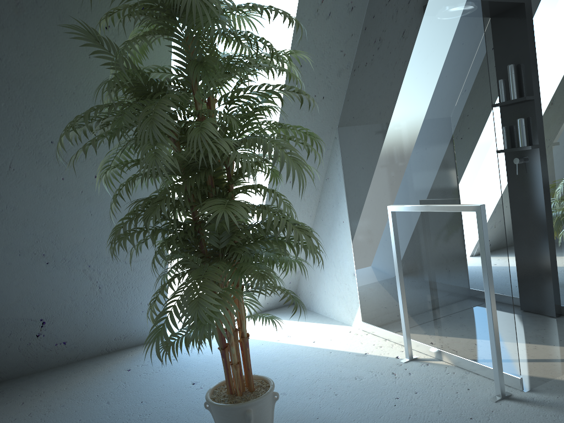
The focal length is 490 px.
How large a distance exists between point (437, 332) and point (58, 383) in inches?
91.5

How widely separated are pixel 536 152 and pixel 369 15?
1318 millimetres

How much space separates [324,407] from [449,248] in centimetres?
99

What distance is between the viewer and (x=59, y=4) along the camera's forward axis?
6.81 ft

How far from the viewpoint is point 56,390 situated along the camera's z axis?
116 inches

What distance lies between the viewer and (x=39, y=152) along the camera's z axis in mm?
2428

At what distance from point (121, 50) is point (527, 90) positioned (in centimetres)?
245

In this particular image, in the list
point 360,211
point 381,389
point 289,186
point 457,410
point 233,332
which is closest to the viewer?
point 233,332

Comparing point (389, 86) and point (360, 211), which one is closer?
point (389, 86)

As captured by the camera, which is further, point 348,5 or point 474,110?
point 348,5

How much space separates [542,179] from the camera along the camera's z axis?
9.76ft

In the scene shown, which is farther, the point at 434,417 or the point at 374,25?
the point at 374,25

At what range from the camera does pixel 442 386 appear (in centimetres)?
233

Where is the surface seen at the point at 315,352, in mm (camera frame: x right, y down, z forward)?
(208, 866, 2995)

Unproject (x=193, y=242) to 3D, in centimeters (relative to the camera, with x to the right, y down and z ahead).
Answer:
(-35, 12, 191)

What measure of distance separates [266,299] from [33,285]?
1.76 metres

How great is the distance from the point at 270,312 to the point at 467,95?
96.9 inches

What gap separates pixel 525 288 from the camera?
320 centimetres

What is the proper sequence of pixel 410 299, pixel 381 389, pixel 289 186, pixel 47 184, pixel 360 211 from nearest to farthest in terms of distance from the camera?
pixel 381 389 < pixel 47 184 < pixel 410 299 < pixel 360 211 < pixel 289 186

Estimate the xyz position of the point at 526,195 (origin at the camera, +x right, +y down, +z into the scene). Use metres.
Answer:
(1.55, -0.10, 3.09)

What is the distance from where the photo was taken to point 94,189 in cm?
269

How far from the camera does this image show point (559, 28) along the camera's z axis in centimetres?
280

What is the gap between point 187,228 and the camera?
6.02 ft
